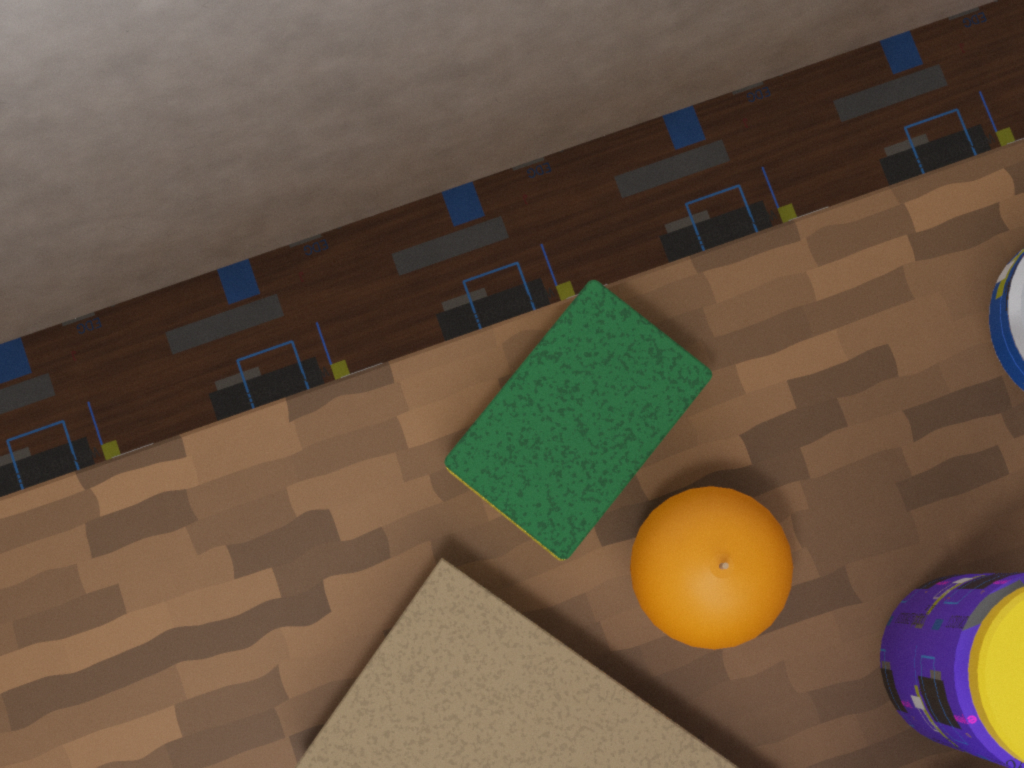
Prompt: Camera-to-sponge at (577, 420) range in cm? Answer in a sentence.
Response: Seen from the camera, the sponge at (577, 420) lies at a depth of 65.1 centimetres.

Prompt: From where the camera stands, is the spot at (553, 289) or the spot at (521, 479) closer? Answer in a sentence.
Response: Between the spot at (521, 479) and the spot at (553, 289), the nearer to the camera turns out to be the spot at (521, 479).

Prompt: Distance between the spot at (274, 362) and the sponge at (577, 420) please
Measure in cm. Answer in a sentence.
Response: Going straight from the spot at (274, 362) to the sponge at (577, 420) covers 101.1 centimetres.

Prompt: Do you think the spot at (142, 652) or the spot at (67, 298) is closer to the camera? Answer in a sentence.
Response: Of the spot at (142, 652) and the spot at (67, 298), the shallower in depth is the spot at (142, 652).

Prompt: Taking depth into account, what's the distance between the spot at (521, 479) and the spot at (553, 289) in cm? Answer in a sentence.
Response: The estimated distance from the spot at (553, 289) to the spot at (521, 479) is 99.7 centimetres.

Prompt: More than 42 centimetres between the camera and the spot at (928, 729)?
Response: Yes

